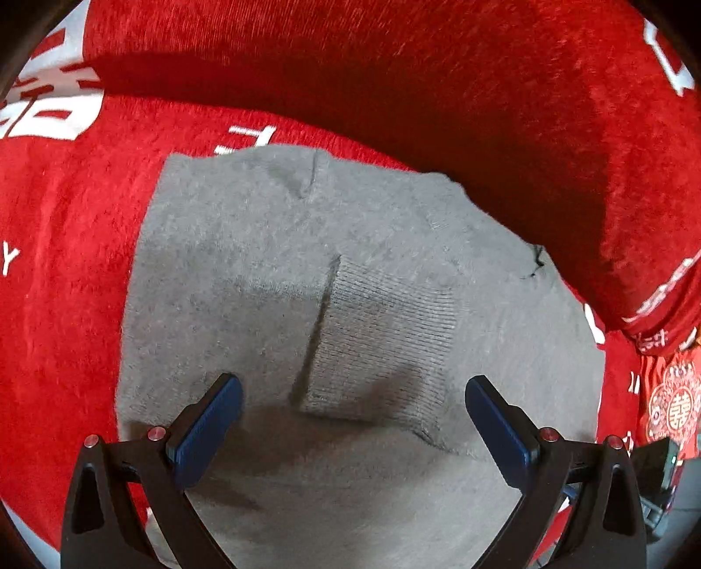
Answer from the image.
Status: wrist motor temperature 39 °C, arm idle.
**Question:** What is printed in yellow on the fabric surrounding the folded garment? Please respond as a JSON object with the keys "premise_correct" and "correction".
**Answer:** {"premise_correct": false, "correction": "The printed letters and characters on the fabric are white, not yellow."}

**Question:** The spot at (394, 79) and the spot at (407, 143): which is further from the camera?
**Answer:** The spot at (407, 143)

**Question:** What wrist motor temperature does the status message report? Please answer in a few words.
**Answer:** 39 °C

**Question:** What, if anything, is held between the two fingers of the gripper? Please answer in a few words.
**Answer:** Nothing; the gripper is open.

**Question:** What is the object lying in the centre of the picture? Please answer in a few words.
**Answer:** A folded grey garment

